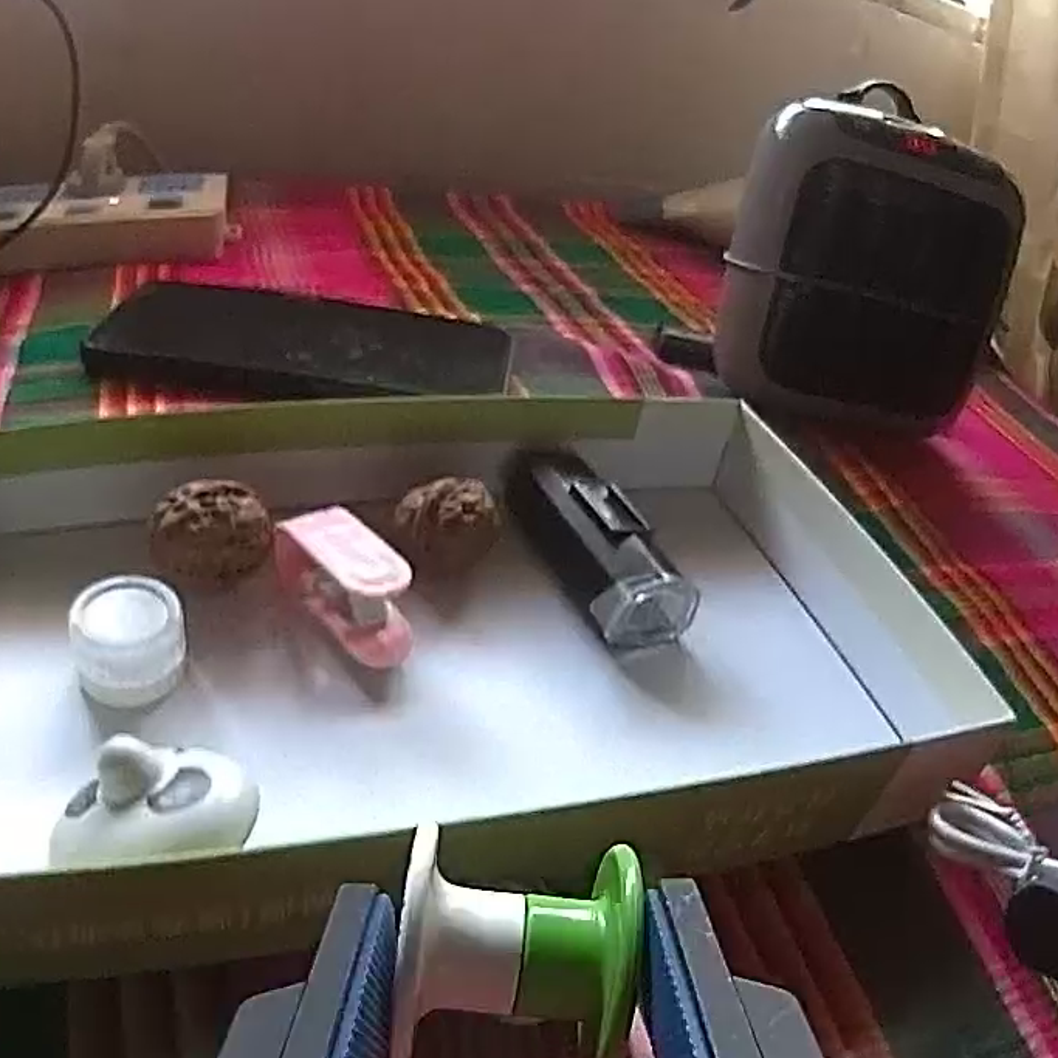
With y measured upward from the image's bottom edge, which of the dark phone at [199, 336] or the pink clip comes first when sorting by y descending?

the dark phone

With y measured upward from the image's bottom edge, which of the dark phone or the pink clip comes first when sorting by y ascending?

the pink clip

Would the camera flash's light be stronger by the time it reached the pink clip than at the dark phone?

yes

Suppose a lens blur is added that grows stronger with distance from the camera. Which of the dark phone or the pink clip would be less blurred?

the pink clip

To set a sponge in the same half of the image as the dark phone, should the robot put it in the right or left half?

left

